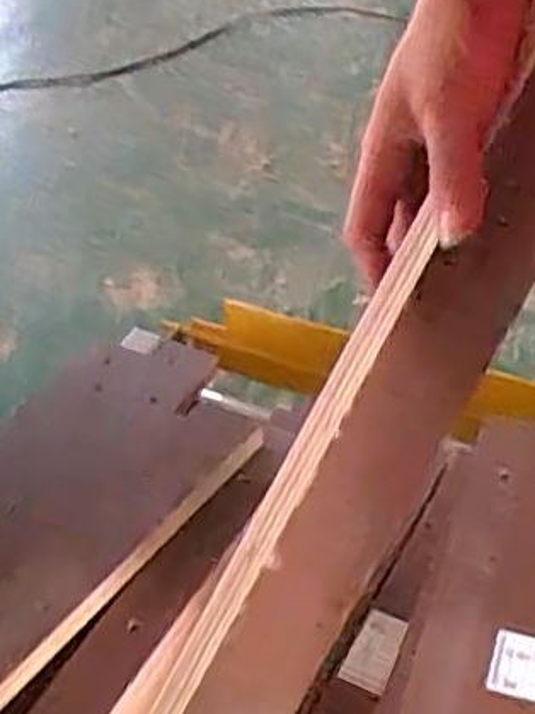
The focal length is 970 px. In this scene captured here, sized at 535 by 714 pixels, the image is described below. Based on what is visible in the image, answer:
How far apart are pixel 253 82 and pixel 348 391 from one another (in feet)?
5.86

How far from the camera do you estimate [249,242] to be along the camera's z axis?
1.72 meters

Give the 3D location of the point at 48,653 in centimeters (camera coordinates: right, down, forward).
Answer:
(-14.3, 19.3, 62.2)

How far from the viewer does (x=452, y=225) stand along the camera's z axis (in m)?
0.41

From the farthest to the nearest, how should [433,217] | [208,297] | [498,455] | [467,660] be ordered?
1. [208,297]
2. [498,455]
3. [467,660]
4. [433,217]

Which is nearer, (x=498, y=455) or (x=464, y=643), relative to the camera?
(x=464, y=643)

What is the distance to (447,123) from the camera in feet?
1.34

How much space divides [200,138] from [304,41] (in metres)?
0.32

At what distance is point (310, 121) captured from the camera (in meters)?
2.00

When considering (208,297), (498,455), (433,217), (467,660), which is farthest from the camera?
(208,297)

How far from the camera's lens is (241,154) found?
6.569 feet

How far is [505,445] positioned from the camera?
68.5 centimetres

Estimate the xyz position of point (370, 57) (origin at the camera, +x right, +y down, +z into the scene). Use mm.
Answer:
(217, -632, 2093)

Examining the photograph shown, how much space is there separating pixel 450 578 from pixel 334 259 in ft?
3.57

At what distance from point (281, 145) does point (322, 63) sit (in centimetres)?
22.7

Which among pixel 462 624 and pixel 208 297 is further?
pixel 208 297

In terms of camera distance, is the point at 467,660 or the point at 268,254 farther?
the point at 268,254

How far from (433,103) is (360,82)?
171.3 cm

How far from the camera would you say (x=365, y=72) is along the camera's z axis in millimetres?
2072

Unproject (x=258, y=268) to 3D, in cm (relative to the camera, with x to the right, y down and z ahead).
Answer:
(-1.6, -15.0, 166.5)

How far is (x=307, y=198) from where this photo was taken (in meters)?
1.85

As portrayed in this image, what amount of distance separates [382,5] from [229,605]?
2515 millimetres

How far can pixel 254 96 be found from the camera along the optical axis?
6.861 feet
